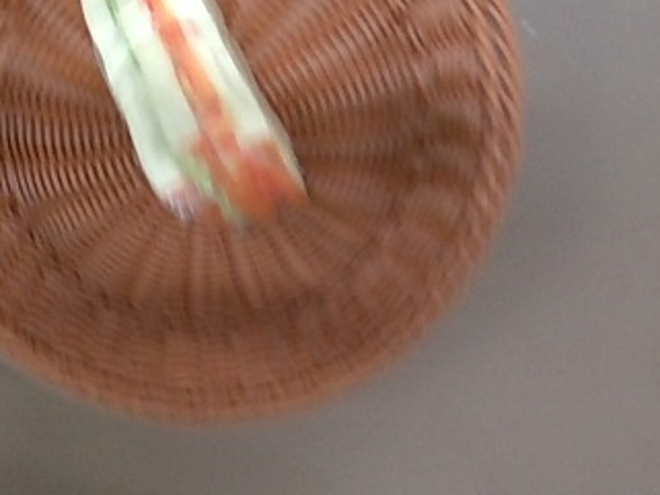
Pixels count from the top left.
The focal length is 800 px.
Prompt: Of pixel [153, 467] and pixel [33, 31], which sits deeper in the scene?
Response: Pixel [153, 467].

Prompt: From this vantage point, how far off is pixel [393, 241], in mm?
Response: 415 mm.

Prompt: What is the true 3D distance from pixel [393, 241] to pixel [202, 344], in mm?
Response: 115 mm.

Prompt: Pixel [202, 344] — depth, in mm?
Response: 422 mm.

Prompt: how far away is pixel [352, 319] from the camera in this shot
(Unit: mm)
Response: 415 mm.

Prompt: What's the range from the camera to pixel [418, 253], in mm?
Response: 405 mm.

